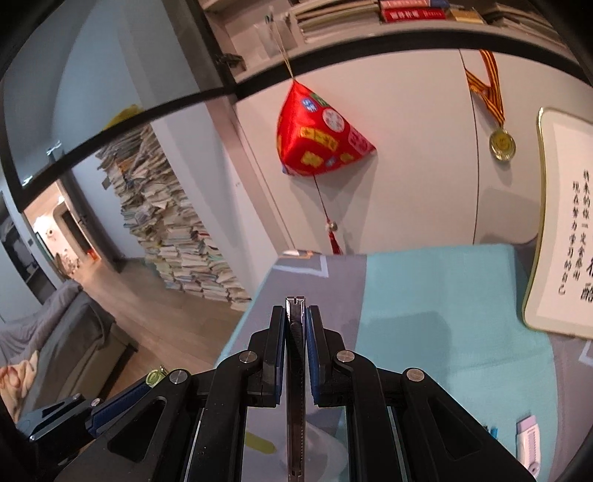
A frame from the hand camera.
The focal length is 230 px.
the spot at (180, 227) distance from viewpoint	926 mm
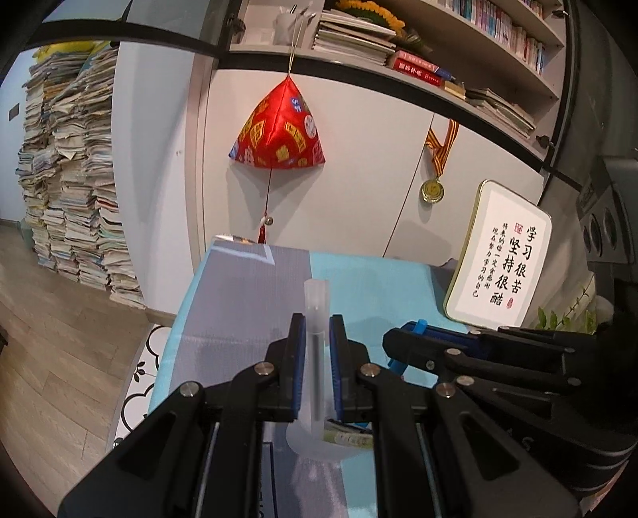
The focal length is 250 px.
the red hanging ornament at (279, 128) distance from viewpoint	353 mm
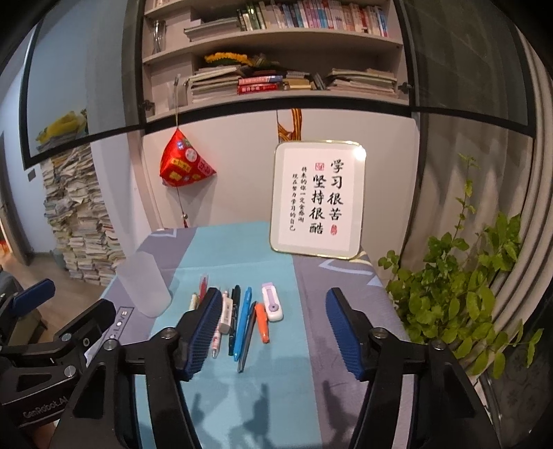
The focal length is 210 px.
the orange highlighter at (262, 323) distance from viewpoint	292 mm
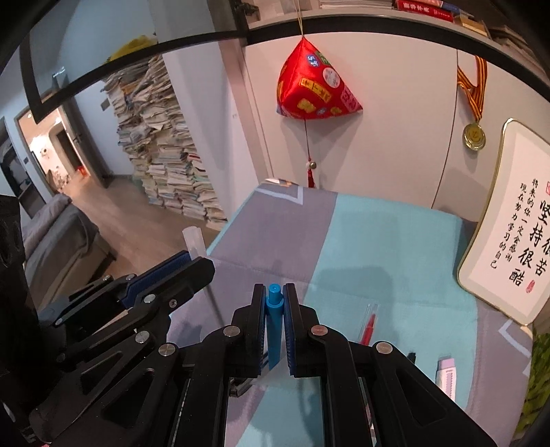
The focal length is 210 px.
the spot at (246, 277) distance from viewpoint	292 mm
